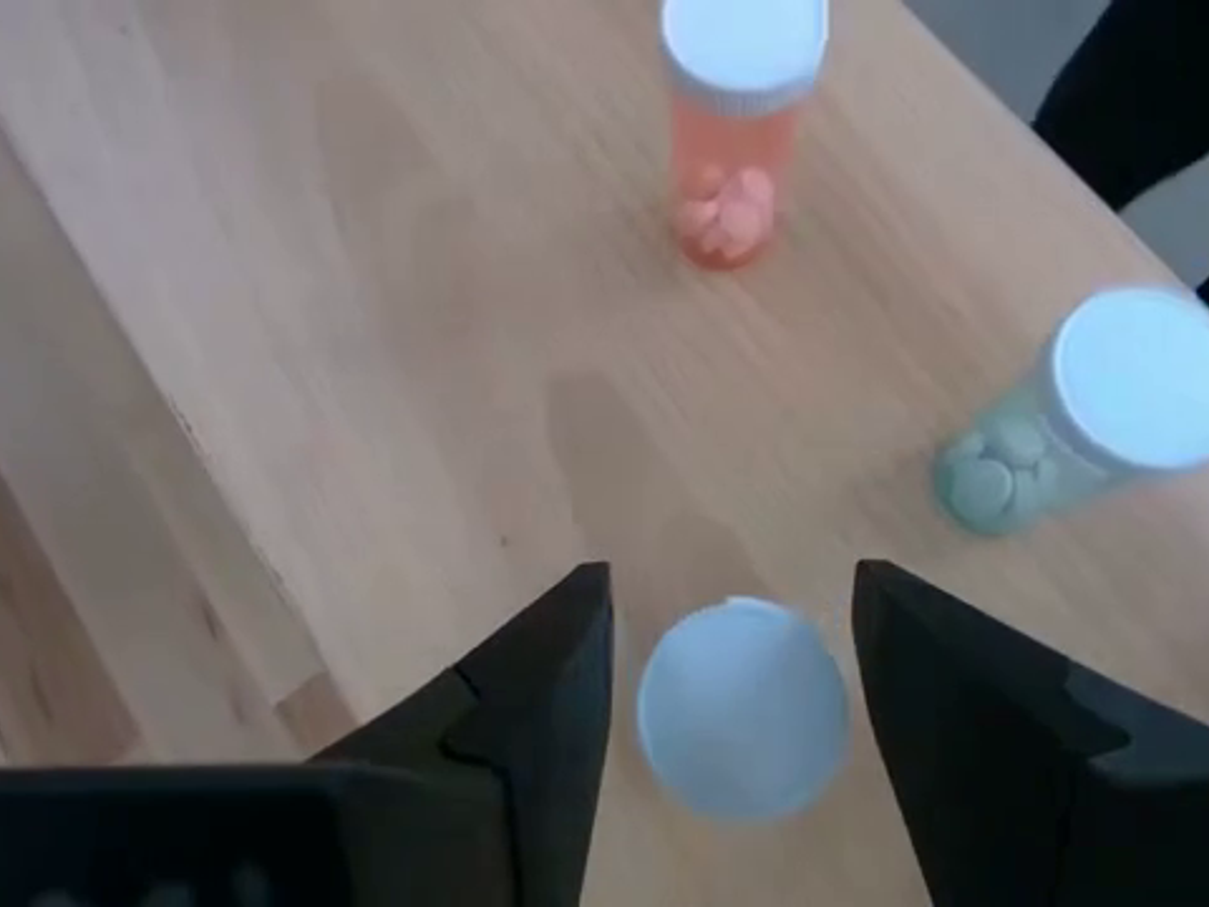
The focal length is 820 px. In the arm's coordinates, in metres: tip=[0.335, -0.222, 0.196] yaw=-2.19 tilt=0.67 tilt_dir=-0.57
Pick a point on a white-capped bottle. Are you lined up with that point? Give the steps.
White-capped bottle: at (744, 711)
Going straight down, the gripper lands at: (748, 596)
Offset right in the image: about -0.002 m
Offset up in the image: about -0.015 m
Image right, in the arm's axes = (cos(yaw), sin(yaw)) = (cos(-2.19), sin(-2.19)) = (-0.580, -0.814)
Image up, in the arm's axes = (-sin(yaw), cos(yaw)) = (0.814, -0.580)
Move = offset right * image right + offset up * image up = -0.002 * (-0.580, -0.814) + (-0.015) * (0.814, -0.580) = (-0.011, 0.010) m
New position = tip + move = (0.335, -0.222) + (-0.011, 0.010) = (0.324, -0.212) m
Length of the move = sqrt((-0.011)^2 + 0.010^2) = 0.015 m
Lined up (within 0.02 m)? 0.015 < 0.02, so yes
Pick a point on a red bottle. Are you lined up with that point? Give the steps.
Red bottle: at (734, 152)
Going straight down, the gripper lands at: (748, 596)
Offset right in the image: about -0.001 m
Offset up in the image: about 0.077 m
Image right, in the arm's axes = (cos(yaw), sin(yaw)) = (cos(-2.19), sin(-2.19)) = (-0.580, -0.814)
Image up, in the arm's axes = (-sin(yaw), cos(yaw)) = (0.814, -0.580)
Move = offset right * image right + offset up * image up = -0.001 * (-0.580, -0.814) + 0.077 * (0.814, -0.580) = (0.063, -0.044) m
New position = tip + move = (0.335, -0.222) + (0.063, -0.044) = (0.398, -0.266) m
Length of the move = sqrt(0.063^2 + (-0.044)^2) = 0.077 m
Lined up (within 0.02 m)? 0.077 >= 0.02, so no
